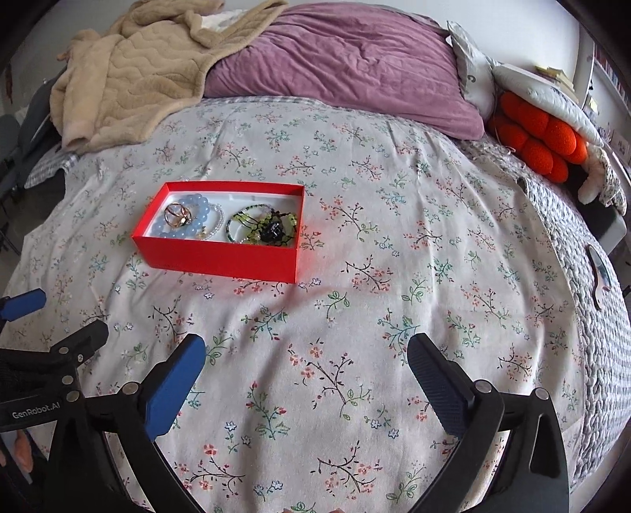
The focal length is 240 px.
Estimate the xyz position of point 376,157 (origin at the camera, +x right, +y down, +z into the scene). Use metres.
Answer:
(0.116, -0.186, 0.373)

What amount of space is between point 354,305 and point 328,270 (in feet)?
0.17

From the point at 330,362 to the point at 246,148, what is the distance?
14.00 inches

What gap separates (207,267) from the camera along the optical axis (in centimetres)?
24.2

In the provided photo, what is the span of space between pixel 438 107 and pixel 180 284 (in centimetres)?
70.4

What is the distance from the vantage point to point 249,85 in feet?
1.66

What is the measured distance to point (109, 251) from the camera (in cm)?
24.9

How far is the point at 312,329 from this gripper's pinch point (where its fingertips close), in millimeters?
90

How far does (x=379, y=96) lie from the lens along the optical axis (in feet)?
1.61

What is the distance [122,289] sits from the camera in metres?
0.22

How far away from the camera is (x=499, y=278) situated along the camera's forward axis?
0.26m

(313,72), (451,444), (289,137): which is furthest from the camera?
(313,72)

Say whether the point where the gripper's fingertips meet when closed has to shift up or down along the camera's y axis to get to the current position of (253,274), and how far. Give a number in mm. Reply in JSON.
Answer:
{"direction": "up", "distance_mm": 28}

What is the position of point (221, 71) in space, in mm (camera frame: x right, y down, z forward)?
(-245, -546, 483)

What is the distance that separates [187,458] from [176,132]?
0.53 m

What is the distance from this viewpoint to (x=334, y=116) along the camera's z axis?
42.4 centimetres

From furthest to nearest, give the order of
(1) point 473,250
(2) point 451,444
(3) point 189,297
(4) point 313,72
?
(4) point 313,72, (1) point 473,250, (3) point 189,297, (2) point 451,444

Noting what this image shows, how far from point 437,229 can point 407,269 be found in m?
0.09

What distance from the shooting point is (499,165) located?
15.56 inches

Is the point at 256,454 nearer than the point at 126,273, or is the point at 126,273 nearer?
the point at 256,454

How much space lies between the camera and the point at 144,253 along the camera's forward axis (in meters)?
0.23

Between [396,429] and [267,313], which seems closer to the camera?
[396,429]

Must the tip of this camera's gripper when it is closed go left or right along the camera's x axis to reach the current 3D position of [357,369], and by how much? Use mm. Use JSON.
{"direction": "right", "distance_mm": 42}

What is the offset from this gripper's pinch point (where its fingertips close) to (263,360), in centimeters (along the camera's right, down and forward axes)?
(-4.1, 4.6, 7.1)

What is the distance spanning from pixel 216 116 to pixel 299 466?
0.56 metres

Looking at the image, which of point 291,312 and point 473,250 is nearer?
point 291,312

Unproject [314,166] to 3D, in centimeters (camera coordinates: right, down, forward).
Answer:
(0.8, -15.9, 36.2)
